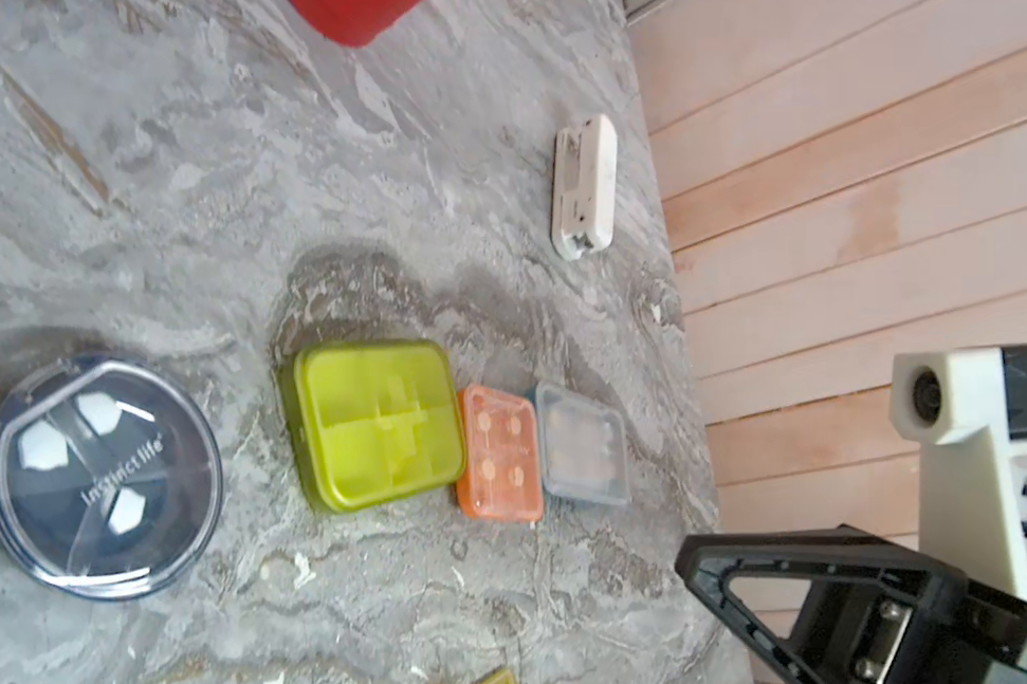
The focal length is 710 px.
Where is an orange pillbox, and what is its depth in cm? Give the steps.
Pixel: (498, 485)
Edge pixels: (499, 391), (499, 520)
Size in the image = 520 - 391 = 129 px
Real size: about 6.8 cm
Distance from the camera = focal length * real size / size in the image = 710 * 6.8 / 129 = 37.4 cm
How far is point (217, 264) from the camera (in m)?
0.290
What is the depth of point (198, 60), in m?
0.299
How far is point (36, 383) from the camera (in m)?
0.217
